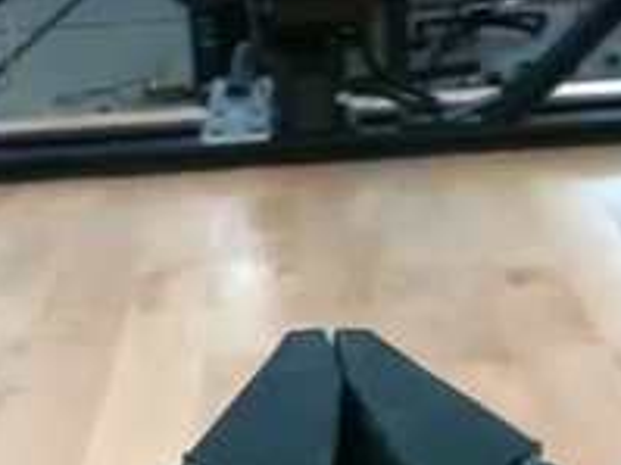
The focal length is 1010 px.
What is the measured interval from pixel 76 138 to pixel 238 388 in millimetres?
404

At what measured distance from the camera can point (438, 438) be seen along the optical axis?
7.9 centimetres

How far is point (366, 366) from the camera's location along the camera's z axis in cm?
9.5

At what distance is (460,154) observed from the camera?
752mm

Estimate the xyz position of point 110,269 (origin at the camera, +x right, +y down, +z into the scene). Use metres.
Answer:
(-0.120, 0.022, 0.597)

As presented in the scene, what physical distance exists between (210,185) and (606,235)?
0.27m

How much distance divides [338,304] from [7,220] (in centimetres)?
26.5

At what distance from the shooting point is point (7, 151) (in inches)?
30.58

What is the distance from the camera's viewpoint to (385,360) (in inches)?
3.81

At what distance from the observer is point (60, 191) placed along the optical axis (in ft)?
2.38

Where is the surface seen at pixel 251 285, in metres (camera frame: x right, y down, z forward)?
(-0.034, 0.029, 0.564)

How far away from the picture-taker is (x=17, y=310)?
548 millimetres

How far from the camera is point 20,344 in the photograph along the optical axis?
20.18 inches

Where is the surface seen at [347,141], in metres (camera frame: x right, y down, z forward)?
(0.026, -0.067, 0.752)

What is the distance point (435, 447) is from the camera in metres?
0.08

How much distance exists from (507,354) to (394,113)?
33.0cm
